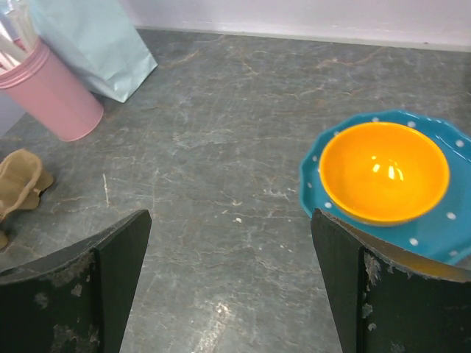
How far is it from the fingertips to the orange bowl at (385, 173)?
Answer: 8.6 inches
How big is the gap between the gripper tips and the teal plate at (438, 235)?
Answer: 9.7 inches
